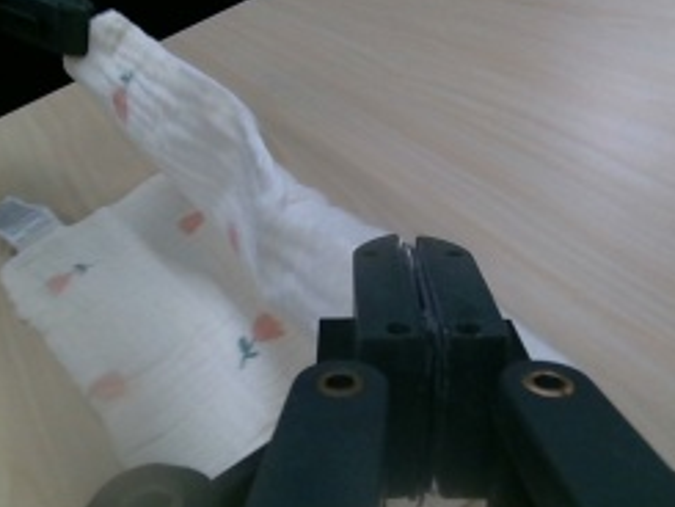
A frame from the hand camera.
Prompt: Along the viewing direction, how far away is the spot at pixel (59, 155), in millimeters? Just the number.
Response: 449

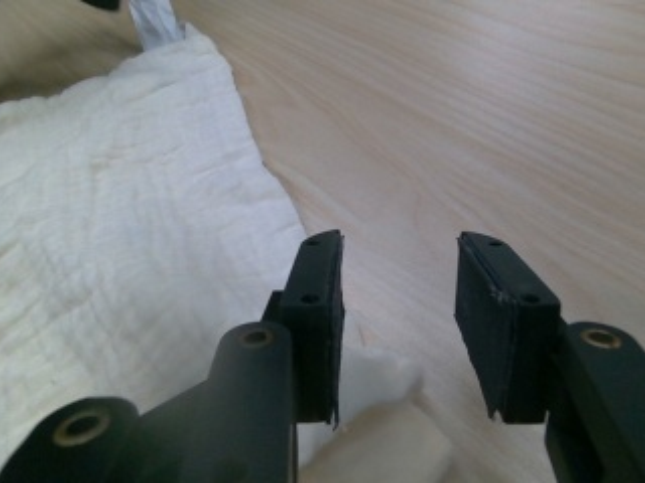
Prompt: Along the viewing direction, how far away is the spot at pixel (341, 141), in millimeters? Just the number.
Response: 207

